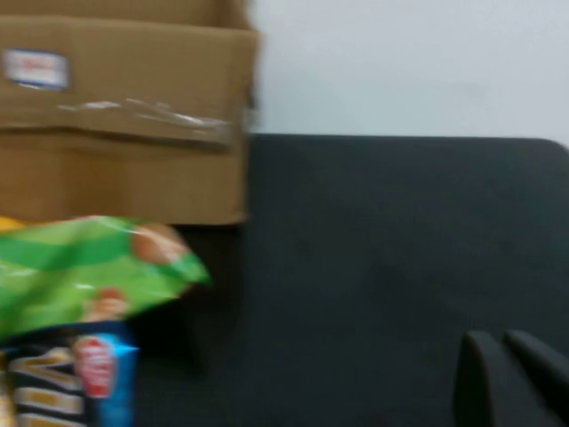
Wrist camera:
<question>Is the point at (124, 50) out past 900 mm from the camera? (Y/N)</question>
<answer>N.</answer>
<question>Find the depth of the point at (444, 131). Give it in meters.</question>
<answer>0.680 m.</answer>
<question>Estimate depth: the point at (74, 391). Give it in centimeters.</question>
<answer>29.8 cm.</answer>
